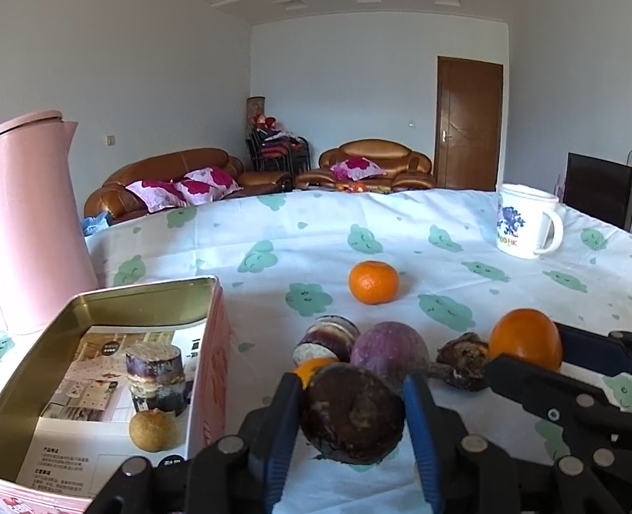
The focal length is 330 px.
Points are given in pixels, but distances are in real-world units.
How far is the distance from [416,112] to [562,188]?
102.28 inches

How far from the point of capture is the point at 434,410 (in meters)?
0.085

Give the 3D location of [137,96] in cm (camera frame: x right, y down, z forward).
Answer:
(-172.4, -156.8, 256.2)

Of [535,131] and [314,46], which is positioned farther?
[314,46]

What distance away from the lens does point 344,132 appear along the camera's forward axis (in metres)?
4.258

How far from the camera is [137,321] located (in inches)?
10.51

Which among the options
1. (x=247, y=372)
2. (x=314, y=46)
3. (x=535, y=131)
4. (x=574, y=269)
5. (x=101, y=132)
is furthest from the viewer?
(x=314, y=46)

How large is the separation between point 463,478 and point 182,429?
6.46 inches

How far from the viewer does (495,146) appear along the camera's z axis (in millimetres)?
3769

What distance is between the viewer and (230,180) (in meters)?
3.212

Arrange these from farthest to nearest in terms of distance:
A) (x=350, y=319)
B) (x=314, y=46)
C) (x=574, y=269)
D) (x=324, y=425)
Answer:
(x=314, y=46) > (x=574, y=269) > (x=350, y=319) > (x=324, y=425)

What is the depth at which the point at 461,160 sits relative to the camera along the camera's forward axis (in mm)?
3972

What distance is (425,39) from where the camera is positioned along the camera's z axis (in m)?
3.533

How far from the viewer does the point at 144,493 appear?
5.4cm

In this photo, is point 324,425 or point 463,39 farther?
point 463,39

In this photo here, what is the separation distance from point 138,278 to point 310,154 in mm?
4345

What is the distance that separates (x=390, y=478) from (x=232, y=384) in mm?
122

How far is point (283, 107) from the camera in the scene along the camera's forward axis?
4375 mm

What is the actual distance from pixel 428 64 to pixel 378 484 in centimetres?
464.0

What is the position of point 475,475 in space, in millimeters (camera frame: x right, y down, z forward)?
(37, 51, 58)

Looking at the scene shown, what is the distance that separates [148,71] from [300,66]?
7.290 ft

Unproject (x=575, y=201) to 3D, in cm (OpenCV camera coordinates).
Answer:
(154.6, -39.8, 153.5)

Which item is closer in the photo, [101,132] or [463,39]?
[101,132]
